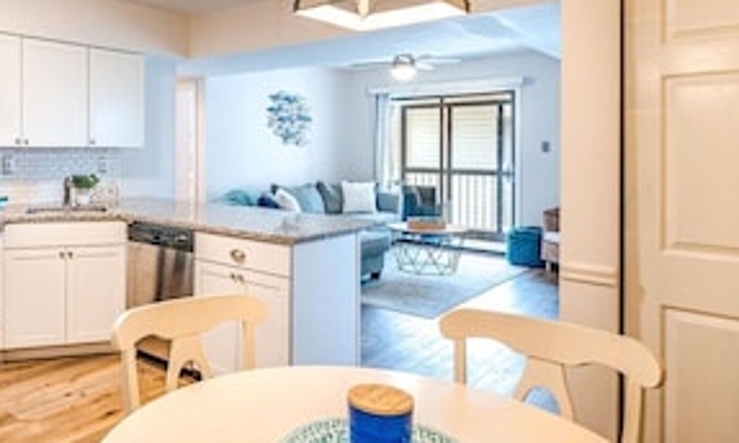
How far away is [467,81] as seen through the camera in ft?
28.5

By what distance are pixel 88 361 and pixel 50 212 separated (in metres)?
0.99

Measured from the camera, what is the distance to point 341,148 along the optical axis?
9523 mm

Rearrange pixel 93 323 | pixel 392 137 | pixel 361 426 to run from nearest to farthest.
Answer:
1. pixel 361 426
2. pixel 93 323
3. pixel 392 137

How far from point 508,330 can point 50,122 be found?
3311 mm

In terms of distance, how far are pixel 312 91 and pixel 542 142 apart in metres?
3.03

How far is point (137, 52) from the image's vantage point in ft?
14.4

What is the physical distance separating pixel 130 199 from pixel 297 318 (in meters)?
2.34

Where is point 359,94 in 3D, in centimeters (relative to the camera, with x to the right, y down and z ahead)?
(-29, -196, 955)

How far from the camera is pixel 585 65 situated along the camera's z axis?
8.00 ft

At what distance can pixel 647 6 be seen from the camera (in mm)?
2368

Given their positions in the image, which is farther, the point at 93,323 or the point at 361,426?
the point at 93,323

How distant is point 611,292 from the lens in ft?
8.03

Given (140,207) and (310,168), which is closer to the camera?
(140,207)

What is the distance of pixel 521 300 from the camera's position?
634cm

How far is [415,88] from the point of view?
9150mm

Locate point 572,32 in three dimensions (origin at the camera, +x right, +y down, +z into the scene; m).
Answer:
(0.68, -0.69, 2.45)

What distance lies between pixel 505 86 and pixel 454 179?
142 centimetres

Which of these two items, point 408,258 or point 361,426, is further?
point 408,258

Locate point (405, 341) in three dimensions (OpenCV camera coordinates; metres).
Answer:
(0.18, 0.86, 4.71)

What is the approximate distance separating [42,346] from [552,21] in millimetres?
3640

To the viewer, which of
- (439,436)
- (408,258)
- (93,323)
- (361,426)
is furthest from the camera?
(408,258)

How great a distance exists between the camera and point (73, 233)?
345cm
